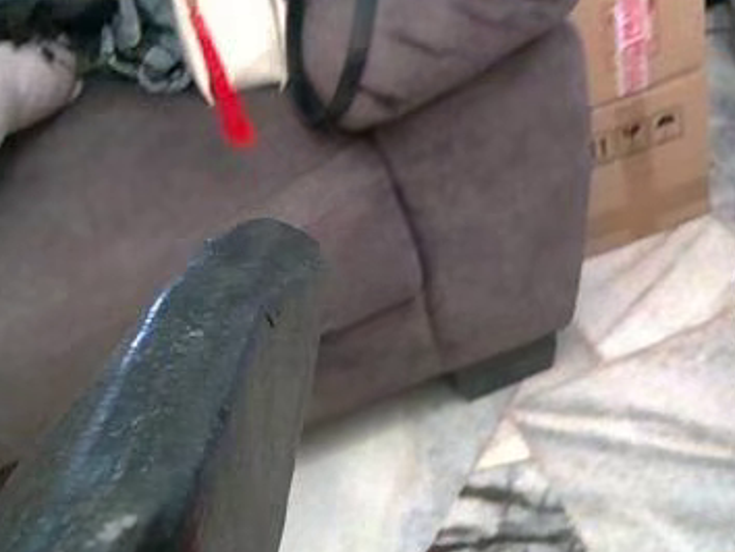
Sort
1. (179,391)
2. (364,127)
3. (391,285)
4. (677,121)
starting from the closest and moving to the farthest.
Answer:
1. (179,391)
2. (364,127)
3. (391,285)
4. (677,121)

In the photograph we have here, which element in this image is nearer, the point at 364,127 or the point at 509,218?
the point at 364,127

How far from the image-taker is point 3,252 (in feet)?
2.644

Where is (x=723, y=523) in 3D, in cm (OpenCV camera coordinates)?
(37.0, 25.9, 85.8)

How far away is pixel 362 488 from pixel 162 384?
3.231ft

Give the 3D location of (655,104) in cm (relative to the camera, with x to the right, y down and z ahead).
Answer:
(38.7, -23.1, 108.2)

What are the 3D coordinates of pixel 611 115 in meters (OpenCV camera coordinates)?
(0.323, -0.214, 1.075)

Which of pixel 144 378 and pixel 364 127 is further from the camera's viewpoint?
pixel 364 127

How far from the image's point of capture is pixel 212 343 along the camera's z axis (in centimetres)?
7.2

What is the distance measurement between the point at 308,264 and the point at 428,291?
0.826m

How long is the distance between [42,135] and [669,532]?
76.7 cm

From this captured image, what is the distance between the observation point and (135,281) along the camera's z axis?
80.0 centimetres

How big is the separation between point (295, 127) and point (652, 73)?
0.517m

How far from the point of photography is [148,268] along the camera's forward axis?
79.9cm

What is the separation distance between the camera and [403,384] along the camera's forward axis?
1002mm

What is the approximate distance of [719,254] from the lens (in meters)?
1.137

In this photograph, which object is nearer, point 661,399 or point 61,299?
point 61,299

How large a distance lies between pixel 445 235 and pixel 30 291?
0.393 m

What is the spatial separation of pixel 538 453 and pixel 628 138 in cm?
43.8

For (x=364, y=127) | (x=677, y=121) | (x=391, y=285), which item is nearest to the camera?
(x=364, y=127)

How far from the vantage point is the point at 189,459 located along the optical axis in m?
0.062

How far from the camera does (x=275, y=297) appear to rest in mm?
82

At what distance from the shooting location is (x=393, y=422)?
1082 mm
